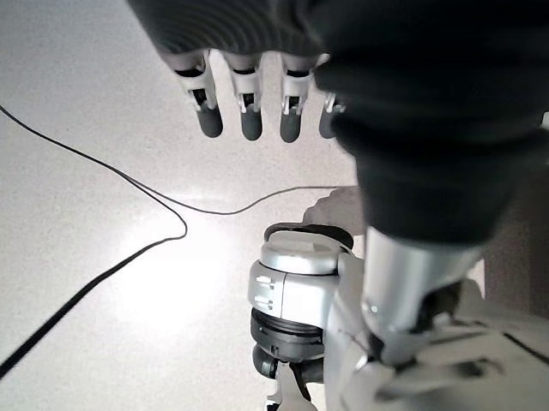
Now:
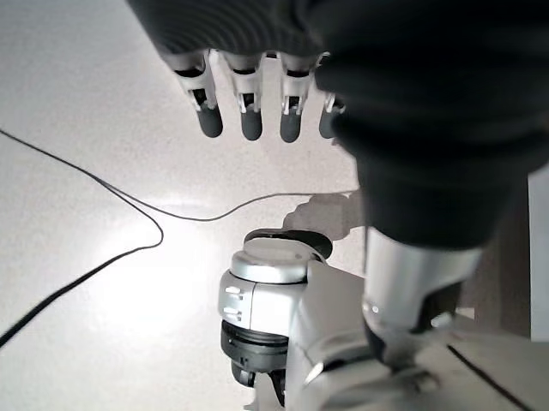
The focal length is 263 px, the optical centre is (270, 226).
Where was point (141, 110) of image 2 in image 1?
[163, 106]
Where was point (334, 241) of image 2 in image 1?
[355, 236]
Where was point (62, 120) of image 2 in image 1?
[88, 118]
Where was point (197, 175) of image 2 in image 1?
[218, 170]
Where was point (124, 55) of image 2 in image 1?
[147, 53]
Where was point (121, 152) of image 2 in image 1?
[145, 149]
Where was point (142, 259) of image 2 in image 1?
[168, 251]
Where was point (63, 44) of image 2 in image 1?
[88, 44]
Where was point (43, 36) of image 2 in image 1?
[69, 36]
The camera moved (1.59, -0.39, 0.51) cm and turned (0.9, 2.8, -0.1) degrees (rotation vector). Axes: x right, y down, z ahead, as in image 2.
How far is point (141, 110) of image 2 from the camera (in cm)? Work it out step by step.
Match in image 1: (163, 106)
Lens distortion: small
Corrected for the turn = (163, 106) rotated by (-0.9, -2.8, 0.1) degrees = (149, 108)
Disparity in x = 149 − 141 = 8 px, too small to triangulate
Depth ≈ 62.2 cm
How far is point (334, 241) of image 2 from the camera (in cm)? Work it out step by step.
Match in image 1: (355, 236)
Lens distortion: small
Corrected for the turn = (355, 236) rotated by (-0.9, -2.8, 0.1) degrees = (341, 240)
Disparity in x = 341 − 334 = 7 px, too small to triangulate
Depth ≈ 59.8 cm
